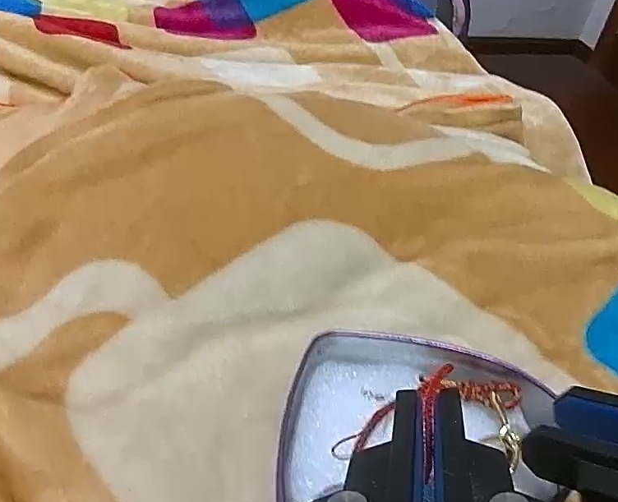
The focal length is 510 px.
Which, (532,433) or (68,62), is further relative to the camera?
(68,62)

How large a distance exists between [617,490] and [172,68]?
47.3 cm

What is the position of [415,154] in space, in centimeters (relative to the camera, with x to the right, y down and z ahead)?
(6.1, -5.7, 28.8)

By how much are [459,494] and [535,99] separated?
19.33 inches

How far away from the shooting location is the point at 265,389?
193 millimetres

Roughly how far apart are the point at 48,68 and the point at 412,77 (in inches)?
14.51

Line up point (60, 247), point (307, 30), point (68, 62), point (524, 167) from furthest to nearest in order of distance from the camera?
point (307, 30), point (68, 62), point (524, 167), point (60, 247)

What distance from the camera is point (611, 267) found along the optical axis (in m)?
0.238

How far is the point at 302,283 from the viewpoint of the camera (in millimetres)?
222

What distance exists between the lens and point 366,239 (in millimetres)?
241

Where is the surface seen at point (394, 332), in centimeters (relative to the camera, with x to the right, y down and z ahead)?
(3.6, 3.5, 21.1)

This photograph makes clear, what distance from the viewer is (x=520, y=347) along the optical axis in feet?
0.674

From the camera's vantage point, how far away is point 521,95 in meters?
0.480

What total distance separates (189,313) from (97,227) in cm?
6.1

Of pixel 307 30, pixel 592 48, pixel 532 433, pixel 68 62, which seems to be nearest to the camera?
pixel 532 433

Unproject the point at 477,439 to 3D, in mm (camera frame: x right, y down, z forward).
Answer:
(56, 65, 157)

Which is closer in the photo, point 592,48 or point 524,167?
point 524,167

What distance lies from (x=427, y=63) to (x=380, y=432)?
480mm

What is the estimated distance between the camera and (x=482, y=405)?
16.4cm

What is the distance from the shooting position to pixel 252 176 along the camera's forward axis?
0.245 meters

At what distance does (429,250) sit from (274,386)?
103 mm

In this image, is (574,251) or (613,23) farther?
(613,23)

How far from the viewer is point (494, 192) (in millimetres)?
276
